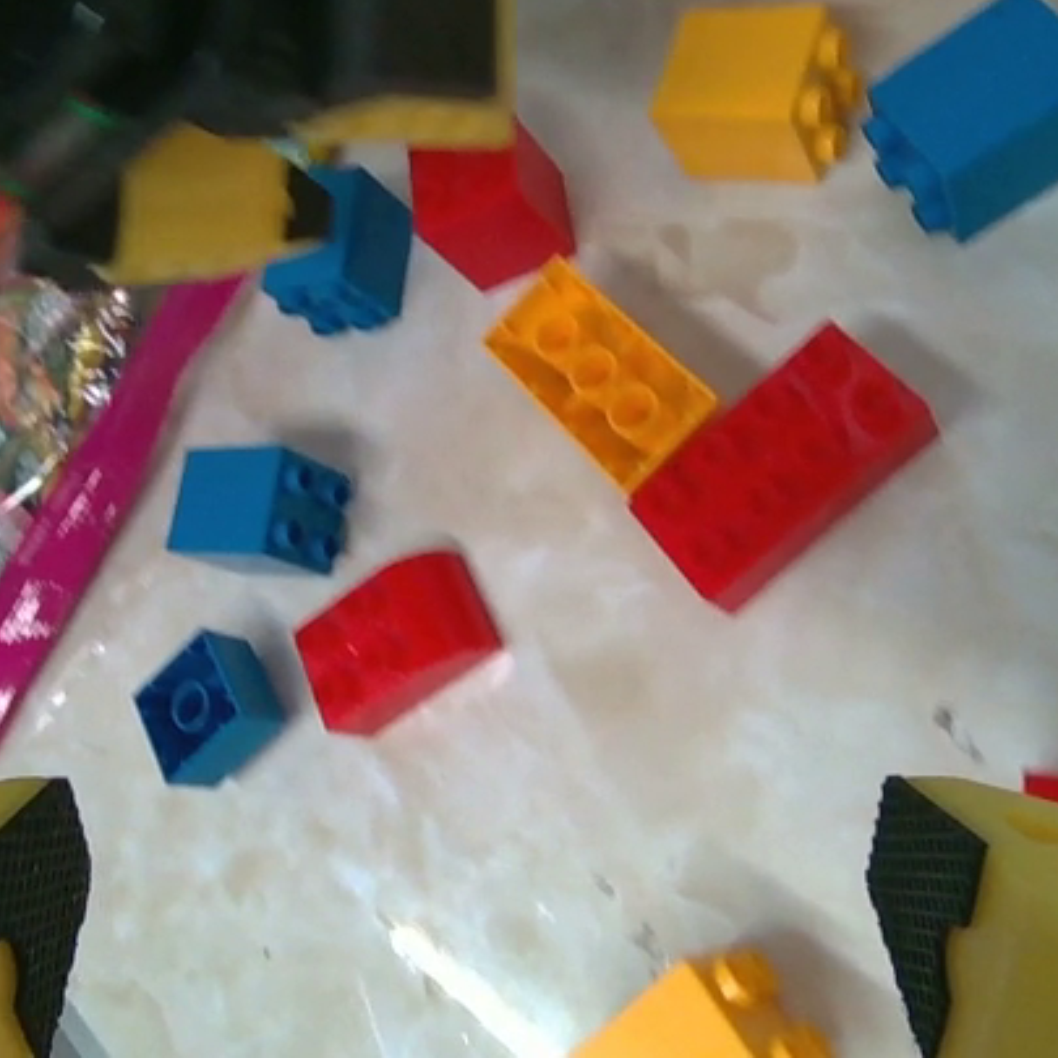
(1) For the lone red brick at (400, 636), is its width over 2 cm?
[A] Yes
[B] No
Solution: [A]
